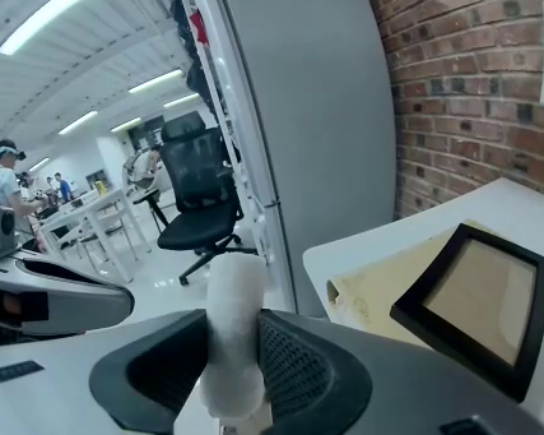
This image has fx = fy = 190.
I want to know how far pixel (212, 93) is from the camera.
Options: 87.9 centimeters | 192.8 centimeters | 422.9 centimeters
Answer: 87.9 centimeters
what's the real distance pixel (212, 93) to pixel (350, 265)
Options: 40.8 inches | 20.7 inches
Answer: 40.8 inches
